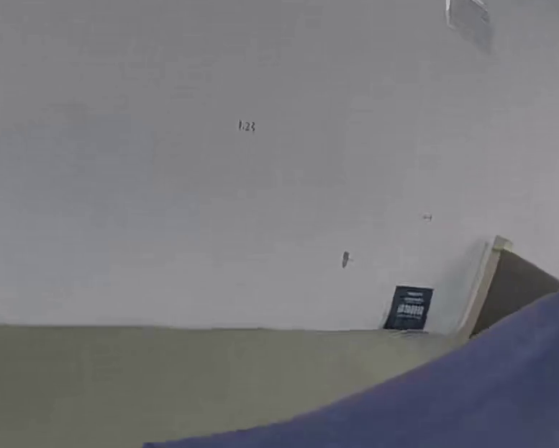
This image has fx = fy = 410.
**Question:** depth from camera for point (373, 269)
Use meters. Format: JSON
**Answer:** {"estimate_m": 1.161}

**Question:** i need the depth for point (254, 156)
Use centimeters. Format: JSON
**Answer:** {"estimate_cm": 91.9}

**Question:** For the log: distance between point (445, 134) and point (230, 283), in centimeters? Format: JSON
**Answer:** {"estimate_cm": 75.7}

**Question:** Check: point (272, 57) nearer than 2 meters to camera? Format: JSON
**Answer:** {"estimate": true}

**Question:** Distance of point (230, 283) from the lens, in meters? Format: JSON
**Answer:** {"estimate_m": 0.971}

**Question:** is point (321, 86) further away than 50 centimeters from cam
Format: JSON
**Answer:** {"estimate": true}

